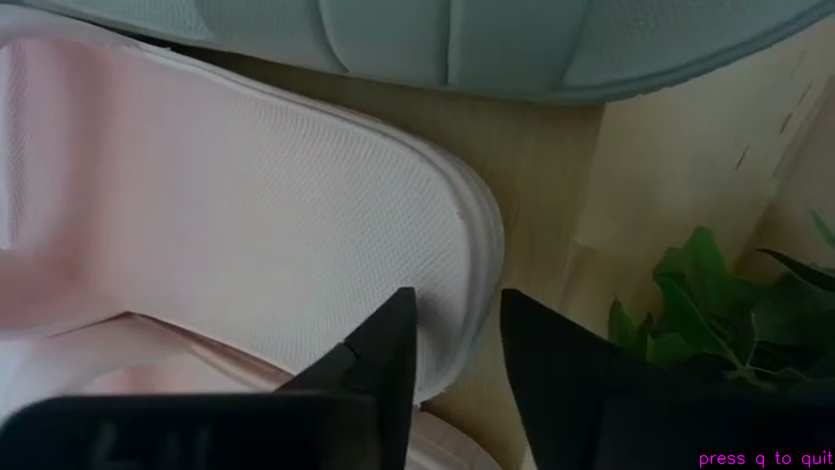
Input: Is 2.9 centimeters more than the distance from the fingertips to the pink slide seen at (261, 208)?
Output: nope
